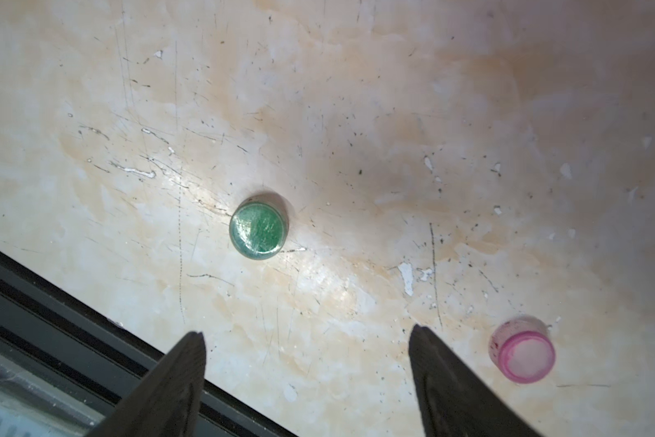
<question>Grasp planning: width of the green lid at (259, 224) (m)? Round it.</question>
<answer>Just about 0.03 m.</answer>
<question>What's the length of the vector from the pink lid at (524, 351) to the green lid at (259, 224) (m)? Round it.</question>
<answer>I get 0.18 m.</answer>
